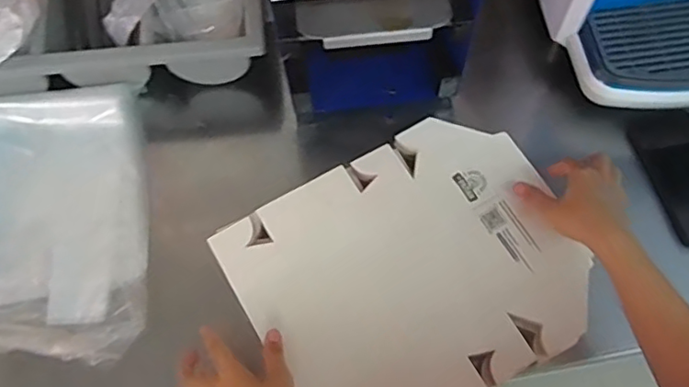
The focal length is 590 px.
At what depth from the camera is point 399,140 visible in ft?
2.22

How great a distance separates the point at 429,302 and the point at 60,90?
0.50 meters

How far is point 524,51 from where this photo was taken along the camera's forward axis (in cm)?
82.4

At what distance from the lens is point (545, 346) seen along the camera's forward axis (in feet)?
1.90

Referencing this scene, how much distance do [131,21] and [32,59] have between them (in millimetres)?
120

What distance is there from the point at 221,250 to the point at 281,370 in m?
0.16

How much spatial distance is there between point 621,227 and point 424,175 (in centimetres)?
21.7

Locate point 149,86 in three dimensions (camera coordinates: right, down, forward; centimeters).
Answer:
(-24.0, -13.1, 75.1)

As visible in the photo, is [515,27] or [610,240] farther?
[515,27]

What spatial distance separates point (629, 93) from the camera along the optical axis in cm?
64.3

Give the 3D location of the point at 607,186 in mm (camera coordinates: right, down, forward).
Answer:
(260, -7, 568)

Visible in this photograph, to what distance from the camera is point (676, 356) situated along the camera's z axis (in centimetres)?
47.8

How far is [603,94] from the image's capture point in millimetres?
664

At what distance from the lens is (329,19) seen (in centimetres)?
60.7

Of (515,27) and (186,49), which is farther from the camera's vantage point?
(515,27)

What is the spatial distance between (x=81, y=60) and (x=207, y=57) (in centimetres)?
14.0

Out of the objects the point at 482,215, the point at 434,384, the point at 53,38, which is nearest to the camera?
the point at 434,384

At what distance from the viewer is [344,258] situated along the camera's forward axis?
61.6 centimetres

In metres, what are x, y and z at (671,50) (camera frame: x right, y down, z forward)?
(0.373, -0.163, 0.660)

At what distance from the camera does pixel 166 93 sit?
2.489 feet

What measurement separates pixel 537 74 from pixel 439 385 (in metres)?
0.45

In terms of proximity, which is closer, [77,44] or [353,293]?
[353,293]

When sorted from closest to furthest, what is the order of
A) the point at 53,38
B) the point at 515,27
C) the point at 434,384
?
the point at 434,384
the point at 53,38
the point at 515,27
